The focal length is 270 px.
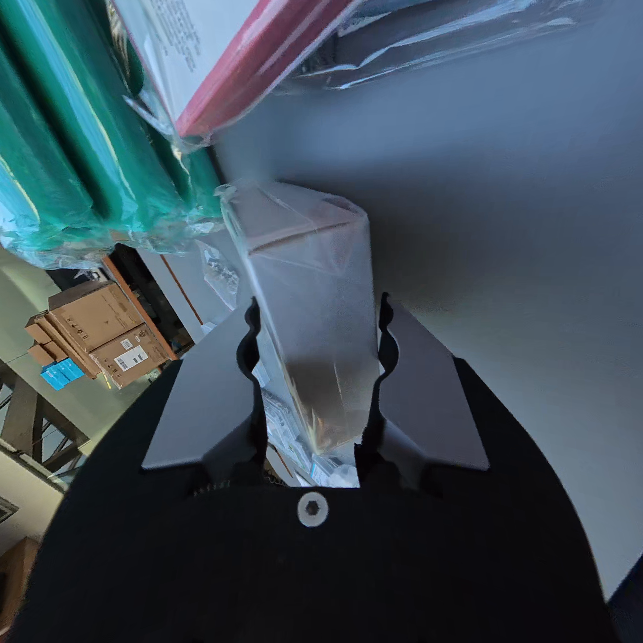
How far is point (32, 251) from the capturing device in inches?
6.13

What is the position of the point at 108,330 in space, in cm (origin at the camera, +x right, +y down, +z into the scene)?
(-128.7, 5.6, 163.2)

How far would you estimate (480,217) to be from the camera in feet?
0.375

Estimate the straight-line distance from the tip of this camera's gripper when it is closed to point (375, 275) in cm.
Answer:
4.0

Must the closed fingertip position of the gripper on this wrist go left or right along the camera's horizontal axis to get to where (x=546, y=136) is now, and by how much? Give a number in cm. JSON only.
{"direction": "right", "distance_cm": 7.5}

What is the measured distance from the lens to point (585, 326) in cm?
11.0

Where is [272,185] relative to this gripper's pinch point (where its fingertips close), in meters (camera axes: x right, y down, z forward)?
(-0.030, -0.071, 0.017)

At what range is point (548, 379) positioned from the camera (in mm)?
132

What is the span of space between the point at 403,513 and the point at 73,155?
237 mm

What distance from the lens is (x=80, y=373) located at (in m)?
1.688

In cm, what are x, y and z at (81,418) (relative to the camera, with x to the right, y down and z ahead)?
(-315.2, 127.1, 354.9)

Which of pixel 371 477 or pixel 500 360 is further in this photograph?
pixel 500 360

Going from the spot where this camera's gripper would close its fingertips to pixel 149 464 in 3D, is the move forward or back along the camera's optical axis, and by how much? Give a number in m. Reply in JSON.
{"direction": "back", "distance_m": 0.091}

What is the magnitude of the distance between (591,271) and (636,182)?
0.098 ft

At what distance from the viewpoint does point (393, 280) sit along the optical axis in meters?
0.162

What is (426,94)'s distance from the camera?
0.342 ft

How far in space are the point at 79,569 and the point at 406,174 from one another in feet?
0.519

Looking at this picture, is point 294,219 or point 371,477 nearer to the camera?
point 371,477

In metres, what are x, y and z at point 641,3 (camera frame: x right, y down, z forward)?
(0.079, -0.078, 0.066)

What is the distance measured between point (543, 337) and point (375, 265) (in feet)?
0.295

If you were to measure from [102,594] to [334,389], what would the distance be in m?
0.102

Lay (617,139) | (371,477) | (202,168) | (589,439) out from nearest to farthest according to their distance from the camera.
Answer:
(371,477), (617,139), (589,439), (202,168)

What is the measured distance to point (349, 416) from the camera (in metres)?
0.145

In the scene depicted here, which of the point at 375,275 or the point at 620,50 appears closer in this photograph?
the point at 620,50

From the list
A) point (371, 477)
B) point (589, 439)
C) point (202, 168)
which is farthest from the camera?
point (202, 168)

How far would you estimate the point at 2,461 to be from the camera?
3.016m

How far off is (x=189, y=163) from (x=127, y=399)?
4774 millimetres
